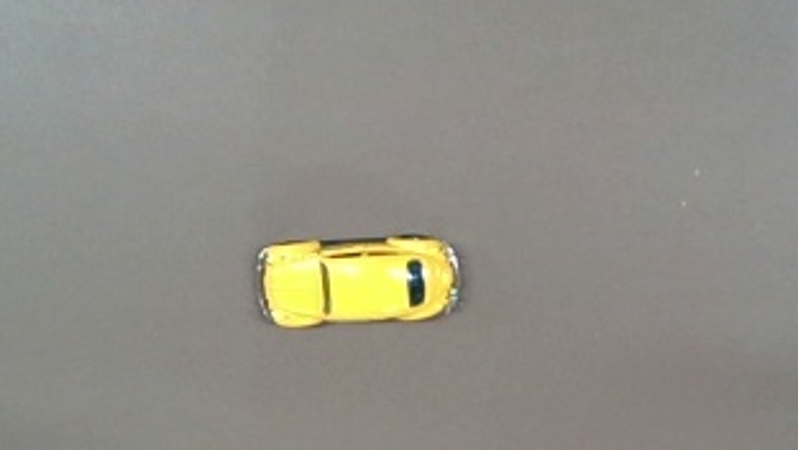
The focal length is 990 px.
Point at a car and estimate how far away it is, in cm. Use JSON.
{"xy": [361, 282], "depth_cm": 53.6}
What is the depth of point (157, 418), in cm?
58.1
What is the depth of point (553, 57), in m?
0.548
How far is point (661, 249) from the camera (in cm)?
56.7
